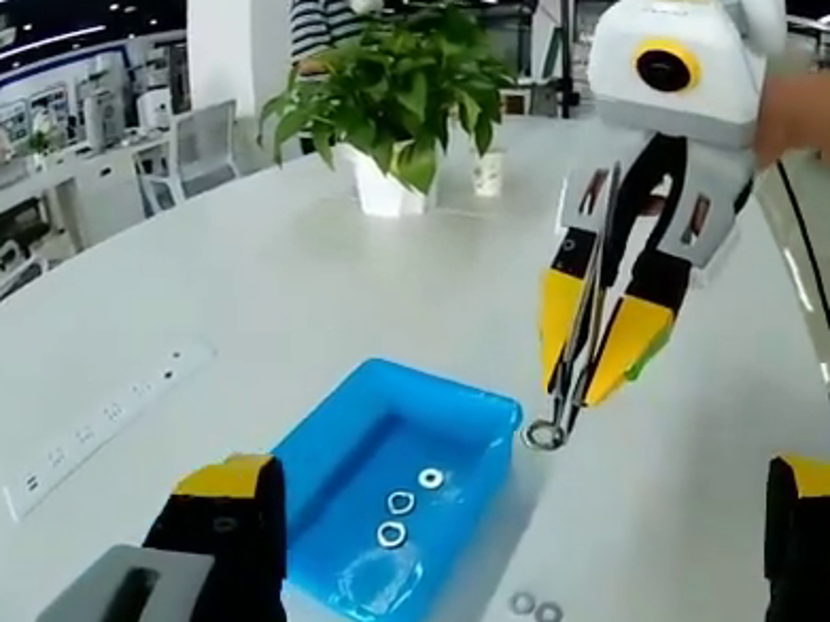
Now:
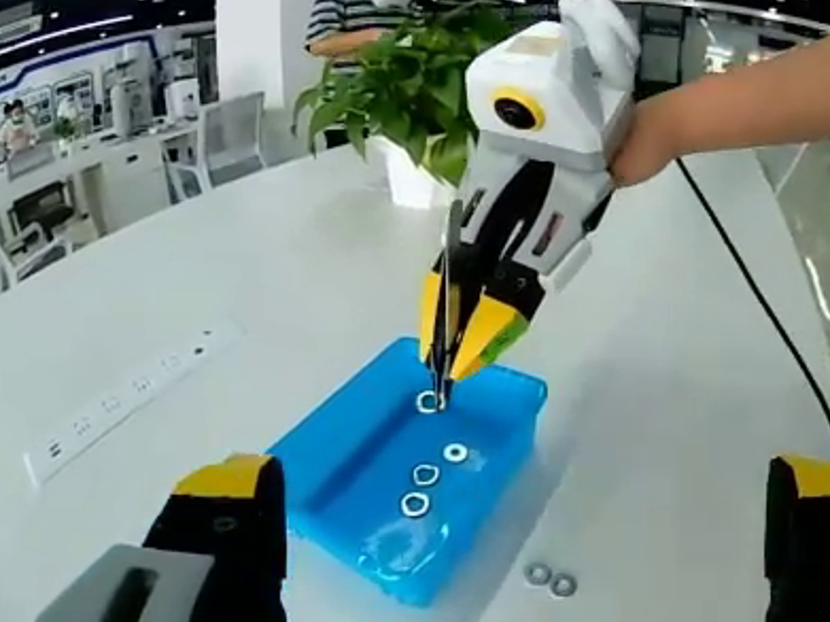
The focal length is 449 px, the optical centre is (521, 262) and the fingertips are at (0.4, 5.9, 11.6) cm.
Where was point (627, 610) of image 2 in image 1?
out of view
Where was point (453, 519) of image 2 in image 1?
[430, 550]
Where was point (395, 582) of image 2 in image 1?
[372, 621]
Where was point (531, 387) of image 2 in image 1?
[505, 408]
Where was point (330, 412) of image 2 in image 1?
[298, 441]
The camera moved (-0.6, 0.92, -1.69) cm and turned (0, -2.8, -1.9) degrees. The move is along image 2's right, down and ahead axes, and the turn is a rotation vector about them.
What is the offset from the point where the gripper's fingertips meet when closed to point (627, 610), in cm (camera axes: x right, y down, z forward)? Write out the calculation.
In image 1: out of view, so can't triangulate
Estimated depth ≈ 18.5 cm
Right of the camera ≈ 5.7 cm
Down from the camera ≈ 18.9 cm
From the fingertips = (right, down, depth) − fingertips = (5.7, 18.9, 18.5) − (0.4, 5.9, 11.6) = (5.3, 13.0, 6.9) cm
Would closing now pinch that exact spot? no
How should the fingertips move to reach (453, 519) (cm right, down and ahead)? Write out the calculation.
In image 1: (430, 550)
Lens distortion: too large to triangulate
Estimated depth ≈ 19.2 cm
Right of the camera ≈ -3.3 cm
Down from the camera ≈ 12.5 cm
From the fingertips = (right, down, depth) − fingertips = (-3.3, 12.5, 19.2) − (0.4, 5.9, 11.6) = (-3.7, 6.6, 7.6) cm
Would closing now pinch that exact spot? no
